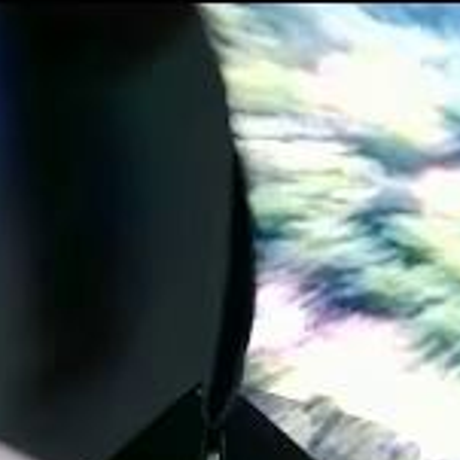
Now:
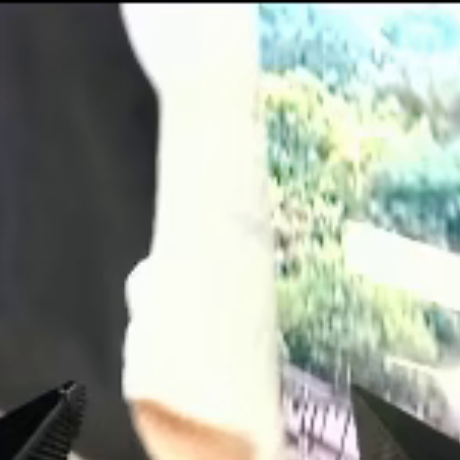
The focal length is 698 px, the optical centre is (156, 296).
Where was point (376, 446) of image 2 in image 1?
on the gripper
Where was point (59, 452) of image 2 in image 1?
on the gripper
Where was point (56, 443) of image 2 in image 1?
on the gripper
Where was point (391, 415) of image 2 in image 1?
on the gripper
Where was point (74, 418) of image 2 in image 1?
on the gripper
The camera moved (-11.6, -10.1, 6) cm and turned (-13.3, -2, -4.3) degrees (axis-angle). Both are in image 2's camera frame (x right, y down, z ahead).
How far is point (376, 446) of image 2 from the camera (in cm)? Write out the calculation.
In image 1: it moves with the camera, so can't triangulate
Depth by eye ≈ 14.4 cm
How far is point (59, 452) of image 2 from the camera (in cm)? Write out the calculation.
In image 1: it moves with the camera, so can't triangulate
Depth by eye ≈ 15.1 cm
